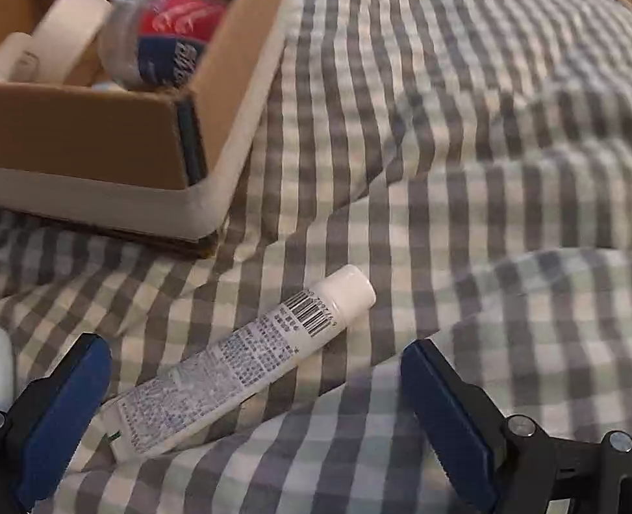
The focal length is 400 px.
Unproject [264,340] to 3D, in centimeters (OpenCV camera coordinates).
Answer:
(-1.8, 3.0, 14.3)

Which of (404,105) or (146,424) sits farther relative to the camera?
(404,105)

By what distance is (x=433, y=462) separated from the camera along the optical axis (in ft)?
0.343

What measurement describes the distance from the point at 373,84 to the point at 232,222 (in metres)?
0.126

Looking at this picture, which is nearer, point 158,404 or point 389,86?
point 158,404

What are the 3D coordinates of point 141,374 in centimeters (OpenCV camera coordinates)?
(-6.8, 4.9, 14.6)

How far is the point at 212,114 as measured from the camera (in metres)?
0.116

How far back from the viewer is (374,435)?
0.114 meters

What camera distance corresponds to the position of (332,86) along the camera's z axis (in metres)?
0.238

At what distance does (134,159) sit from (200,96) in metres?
0.032

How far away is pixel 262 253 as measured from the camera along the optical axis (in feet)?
0.603

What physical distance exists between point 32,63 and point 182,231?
13.2cm

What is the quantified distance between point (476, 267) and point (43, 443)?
17.0 cm

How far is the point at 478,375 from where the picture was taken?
119mm

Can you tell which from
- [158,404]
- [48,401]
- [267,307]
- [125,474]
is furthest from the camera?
[267,307]

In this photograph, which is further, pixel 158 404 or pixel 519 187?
pixel 519 187

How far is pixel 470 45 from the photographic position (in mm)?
240

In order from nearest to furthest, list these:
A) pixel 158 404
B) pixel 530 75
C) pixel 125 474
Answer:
pixel 125 474 → pixel 158 404 → pixel 530 75

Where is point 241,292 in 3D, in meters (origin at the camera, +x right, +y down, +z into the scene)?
(-0.032, 0.015, 0.170)

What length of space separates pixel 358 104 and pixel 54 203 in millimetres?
177

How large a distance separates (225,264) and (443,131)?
0.436 ft

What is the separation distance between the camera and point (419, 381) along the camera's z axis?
0.104 meters

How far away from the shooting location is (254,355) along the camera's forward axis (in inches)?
5.58
